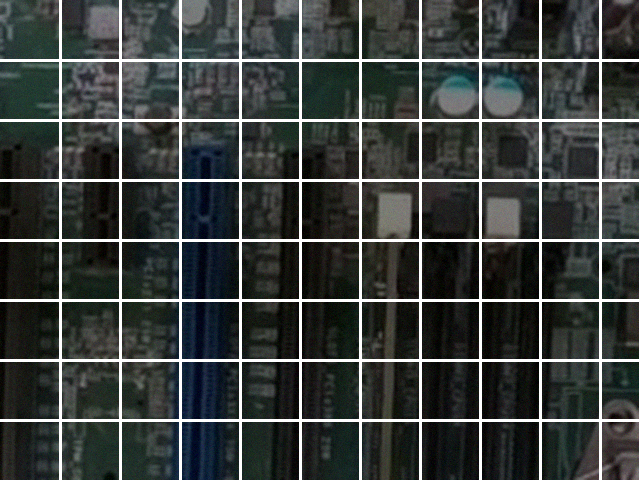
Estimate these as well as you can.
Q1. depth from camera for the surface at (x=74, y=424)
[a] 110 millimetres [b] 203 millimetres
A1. [b]

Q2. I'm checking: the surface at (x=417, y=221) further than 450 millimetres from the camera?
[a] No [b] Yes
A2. [a]

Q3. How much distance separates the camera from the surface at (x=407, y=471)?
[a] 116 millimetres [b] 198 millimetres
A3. [b]

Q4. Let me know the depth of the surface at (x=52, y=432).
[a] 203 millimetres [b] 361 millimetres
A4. [a]

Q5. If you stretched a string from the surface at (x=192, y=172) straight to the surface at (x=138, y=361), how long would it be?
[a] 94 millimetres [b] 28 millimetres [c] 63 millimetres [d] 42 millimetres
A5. [d]

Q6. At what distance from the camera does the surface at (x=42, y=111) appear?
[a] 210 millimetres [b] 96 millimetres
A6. [a]

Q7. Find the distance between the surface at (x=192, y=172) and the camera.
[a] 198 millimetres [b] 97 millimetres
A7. [a]

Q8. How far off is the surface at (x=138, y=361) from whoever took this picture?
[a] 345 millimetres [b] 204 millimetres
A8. [b]

